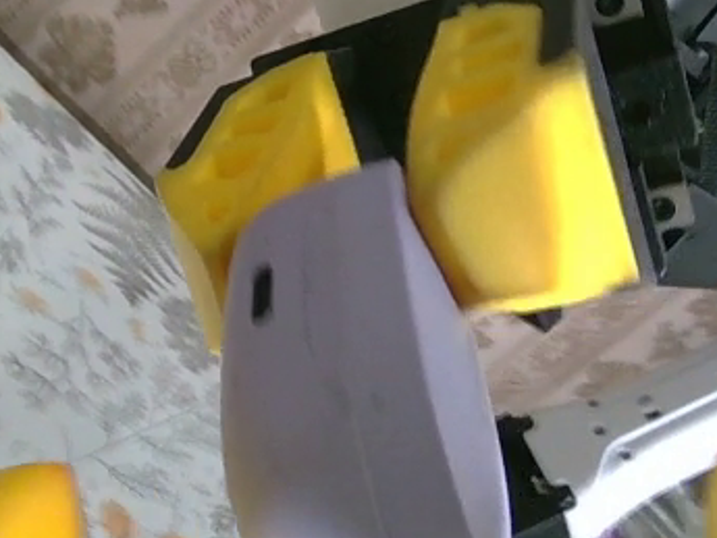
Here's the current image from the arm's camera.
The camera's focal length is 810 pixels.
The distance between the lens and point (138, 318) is 52.7 centimetres.
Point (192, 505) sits 45.0 centimetres from the camera.
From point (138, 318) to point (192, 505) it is 13.3 centimetres.
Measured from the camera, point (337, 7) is 17.5 centimetres away.
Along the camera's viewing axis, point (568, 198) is 10.7 centimetres out.
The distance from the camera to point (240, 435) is 8.4 centimetres.
